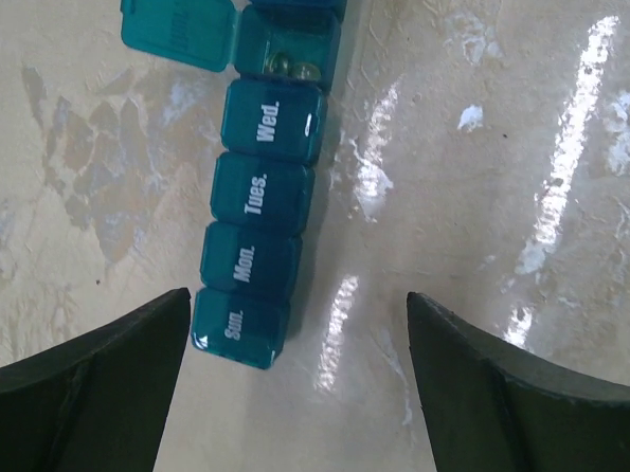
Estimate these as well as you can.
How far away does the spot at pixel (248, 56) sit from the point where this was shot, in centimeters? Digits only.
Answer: 16.3
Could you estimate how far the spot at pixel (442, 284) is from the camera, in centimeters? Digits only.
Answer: 16.9
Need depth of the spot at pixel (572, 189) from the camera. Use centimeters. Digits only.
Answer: 15.2
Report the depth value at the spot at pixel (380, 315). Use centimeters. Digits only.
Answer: 17.7
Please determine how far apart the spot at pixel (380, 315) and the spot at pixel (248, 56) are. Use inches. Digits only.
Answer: 4.7
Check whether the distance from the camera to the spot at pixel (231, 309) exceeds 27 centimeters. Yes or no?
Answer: No.
